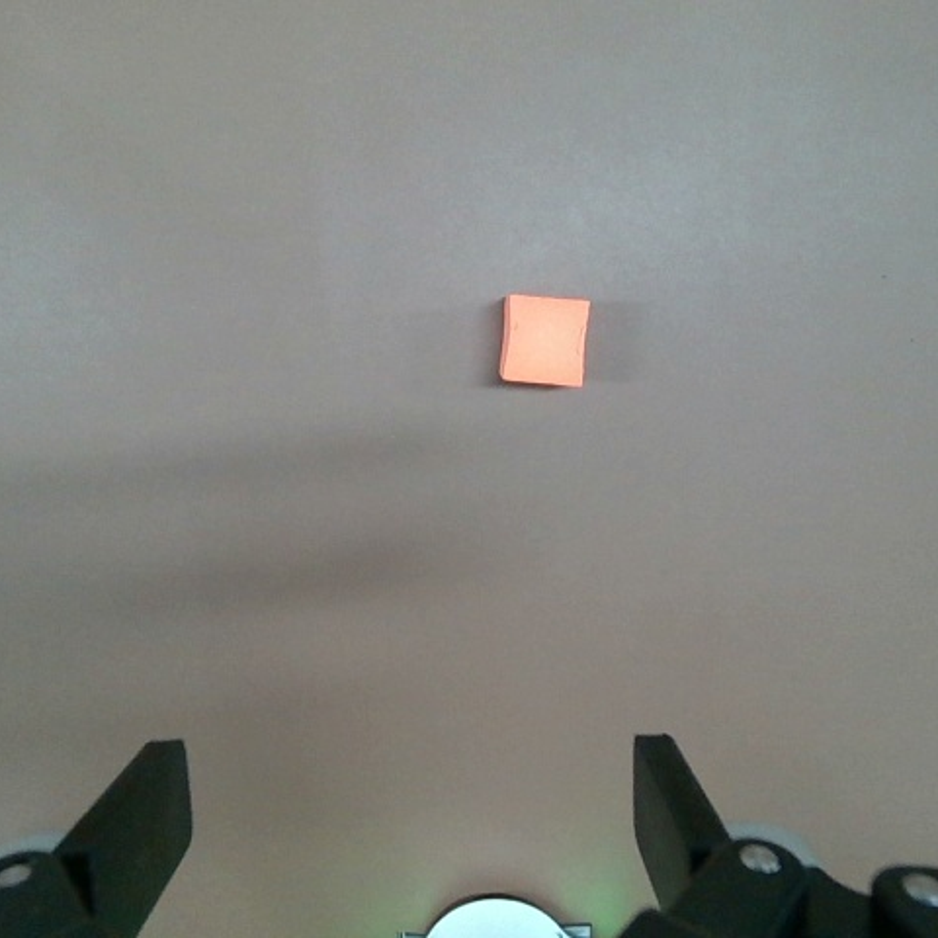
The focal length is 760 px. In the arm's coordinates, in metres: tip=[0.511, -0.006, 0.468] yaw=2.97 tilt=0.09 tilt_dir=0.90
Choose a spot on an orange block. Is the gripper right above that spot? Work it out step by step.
Orange block: at (546, 327)
Going straight down, the gripper lands at: (467, 433)
Offset right in the picture ≈ 0.061 m
Offset up in the picture ≈ 0.086 m
Picture right, in the arm's axes = (cos(yaw), sin(yaw)) = (cos(2.97), sin(2.97)) = (-0.985, 0.171)
Picture up, in the arm's axes = (-sin(yaw), cos(yaw)) = (-0.171, -0.985)
Move = offset right × picture right + offset up × picture up = 0.061 × (-0.985, 0.171) + 0.086 × (-0.171, -0.985) = (-0.075, -0.074) m
Goal = tip + move = (0.511, -0.006) + (-0.075, -0.074) = (0.436, -0.080) m
Distance to move = √((-0.075)² + (-0.074)²) = 0.105 m
Lined up (within 0.02 m)? 0.105 ≥ 0.02, so no
